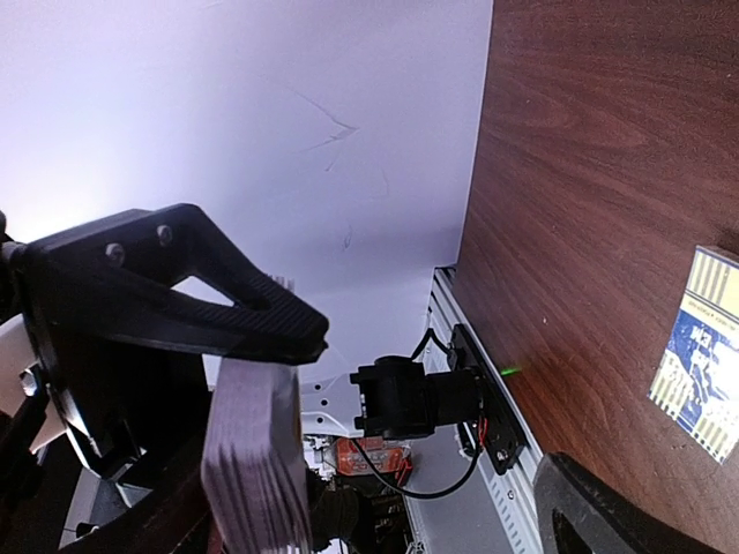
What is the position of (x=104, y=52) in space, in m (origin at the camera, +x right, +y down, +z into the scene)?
(-0.340, -0.279, 0.356)

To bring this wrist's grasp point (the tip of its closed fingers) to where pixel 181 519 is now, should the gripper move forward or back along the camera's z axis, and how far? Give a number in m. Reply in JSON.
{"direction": "back", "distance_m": 0.022}

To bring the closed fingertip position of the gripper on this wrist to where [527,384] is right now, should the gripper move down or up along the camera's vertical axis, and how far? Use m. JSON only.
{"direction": "down", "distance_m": 0.052}

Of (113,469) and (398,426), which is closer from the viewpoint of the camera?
(113,469)

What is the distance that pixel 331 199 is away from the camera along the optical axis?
51.8 cm

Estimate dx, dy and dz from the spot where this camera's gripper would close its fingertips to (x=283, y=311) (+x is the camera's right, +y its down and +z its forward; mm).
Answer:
(-25, -45, 7)

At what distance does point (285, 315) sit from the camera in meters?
0.097

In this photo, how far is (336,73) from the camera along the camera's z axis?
1.414ft

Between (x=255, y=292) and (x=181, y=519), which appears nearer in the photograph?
(x=181, y=519)

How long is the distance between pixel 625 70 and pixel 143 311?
0.289 meters

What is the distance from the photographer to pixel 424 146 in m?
0.492

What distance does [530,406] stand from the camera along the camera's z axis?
1.119 feet

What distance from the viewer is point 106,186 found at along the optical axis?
1.478 feet

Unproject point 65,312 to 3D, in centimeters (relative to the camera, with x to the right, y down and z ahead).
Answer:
(-8.4, 1.0, 8.3)

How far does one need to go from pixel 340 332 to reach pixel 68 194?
1.593 ft

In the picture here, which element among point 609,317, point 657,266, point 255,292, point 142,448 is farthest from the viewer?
point 609,317

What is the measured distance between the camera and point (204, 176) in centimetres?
47.2

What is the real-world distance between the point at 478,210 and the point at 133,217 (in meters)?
0.395

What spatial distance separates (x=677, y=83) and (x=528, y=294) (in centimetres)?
23.2

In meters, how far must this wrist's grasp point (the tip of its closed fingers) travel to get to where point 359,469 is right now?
0.805

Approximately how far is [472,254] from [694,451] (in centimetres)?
34.8

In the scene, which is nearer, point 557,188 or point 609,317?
point 609,317

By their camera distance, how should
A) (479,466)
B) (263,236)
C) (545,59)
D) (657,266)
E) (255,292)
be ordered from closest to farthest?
1. (255,292)
2. (657,266)
3. (545,59)
4. (479,466)
5. (263,236)

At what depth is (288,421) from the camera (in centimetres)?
8.1

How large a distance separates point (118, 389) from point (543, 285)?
31.9cm

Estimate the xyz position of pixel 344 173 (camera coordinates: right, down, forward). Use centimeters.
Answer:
(-4.0, -13.2, 50.2)

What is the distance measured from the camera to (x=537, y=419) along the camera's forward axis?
0.328 metres
